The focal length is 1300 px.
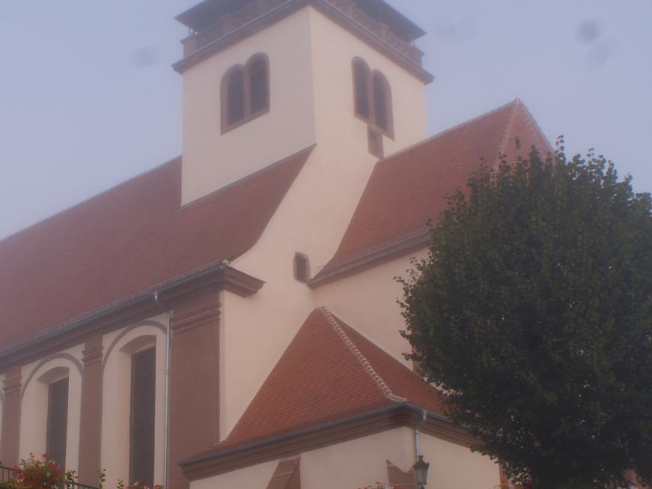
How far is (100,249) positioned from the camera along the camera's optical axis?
34.3 metres

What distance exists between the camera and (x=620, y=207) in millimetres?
22896

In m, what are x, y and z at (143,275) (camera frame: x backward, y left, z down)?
(-30.54, 4.31, 0.74)

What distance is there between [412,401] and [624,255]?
4.71 meters

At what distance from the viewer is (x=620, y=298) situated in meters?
21.5

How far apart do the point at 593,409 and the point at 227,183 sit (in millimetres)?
14437

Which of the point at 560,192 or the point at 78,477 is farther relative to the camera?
the point at 78,477

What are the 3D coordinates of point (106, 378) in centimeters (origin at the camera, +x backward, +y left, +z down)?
(-2911, 496, 303)

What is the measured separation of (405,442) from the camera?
23.0 m

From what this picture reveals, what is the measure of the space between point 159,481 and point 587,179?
10.7 meters

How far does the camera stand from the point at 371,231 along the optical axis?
29682 mm

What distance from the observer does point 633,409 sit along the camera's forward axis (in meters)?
20.8

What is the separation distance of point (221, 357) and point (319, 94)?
8327 mm

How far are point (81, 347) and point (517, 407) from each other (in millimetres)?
12585

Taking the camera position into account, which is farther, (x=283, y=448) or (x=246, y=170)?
(x=246, y=170)

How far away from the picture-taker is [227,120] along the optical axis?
33938 millimetres

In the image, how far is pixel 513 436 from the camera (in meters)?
21.7

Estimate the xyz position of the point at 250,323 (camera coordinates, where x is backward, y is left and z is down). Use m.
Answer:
(-27.53, 1.60, 1.67)

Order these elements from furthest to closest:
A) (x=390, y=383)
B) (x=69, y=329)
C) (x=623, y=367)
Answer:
(x=69, y=329), (x=390, y=383), (x=623, y=367)

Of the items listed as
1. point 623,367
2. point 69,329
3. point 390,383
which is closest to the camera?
point 623,367

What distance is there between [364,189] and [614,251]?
1084 cm

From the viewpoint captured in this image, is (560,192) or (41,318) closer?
(560,192)

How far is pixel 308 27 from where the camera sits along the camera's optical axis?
3283 centimetres
